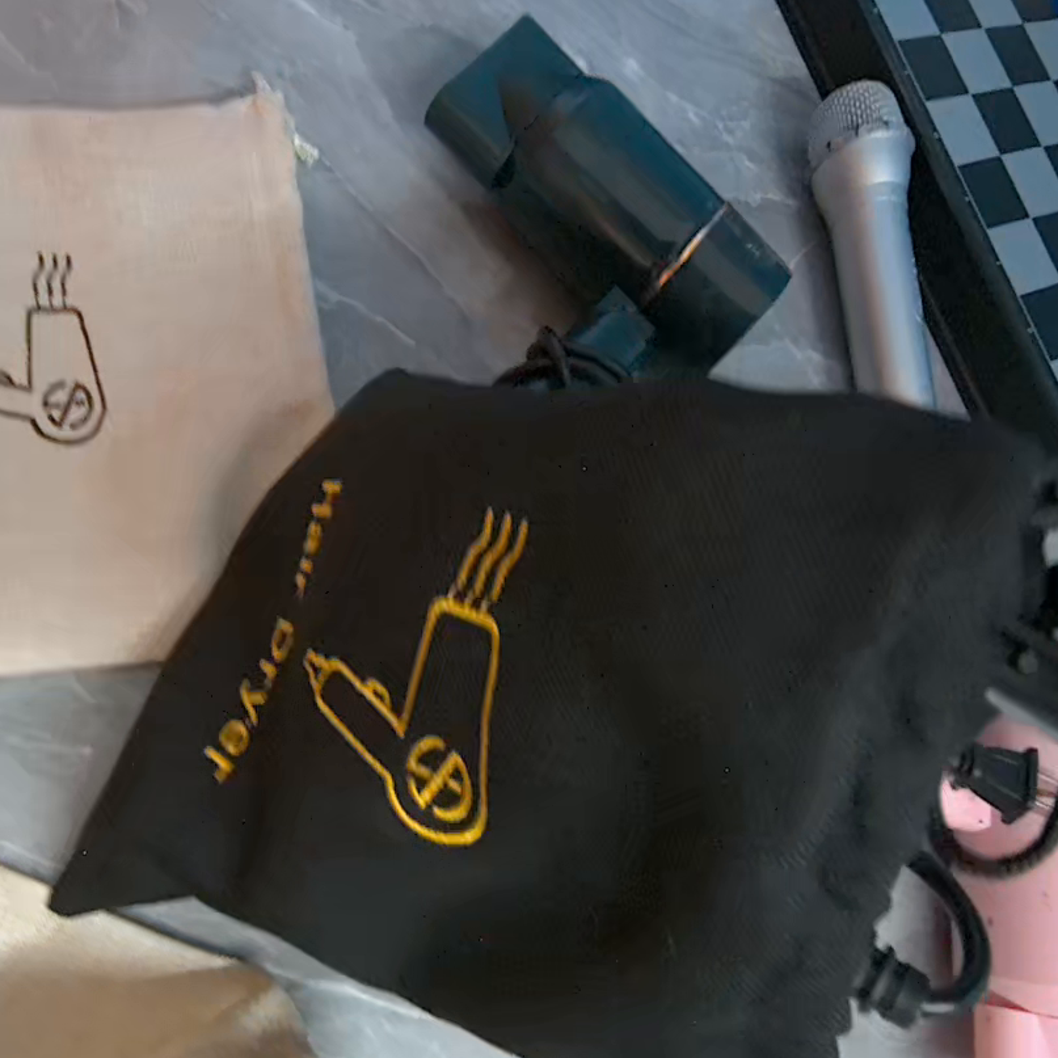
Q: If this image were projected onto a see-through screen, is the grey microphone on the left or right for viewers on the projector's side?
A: Right
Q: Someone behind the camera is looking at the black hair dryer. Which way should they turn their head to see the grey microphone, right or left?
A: Right
